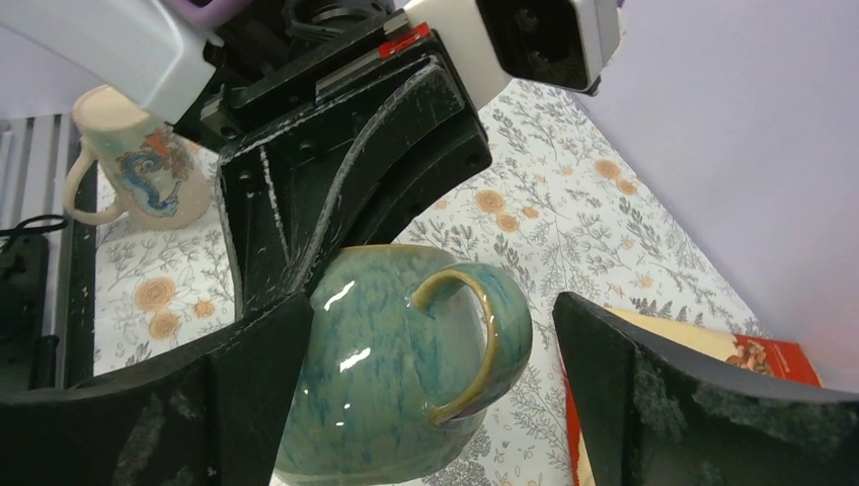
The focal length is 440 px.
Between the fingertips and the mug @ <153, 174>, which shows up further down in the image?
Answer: the fingertips
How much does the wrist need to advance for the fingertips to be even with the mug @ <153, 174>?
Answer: ~26.0 centimetres
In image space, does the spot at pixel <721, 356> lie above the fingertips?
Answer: no
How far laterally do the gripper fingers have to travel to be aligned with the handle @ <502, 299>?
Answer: right: 2.2 centimetres
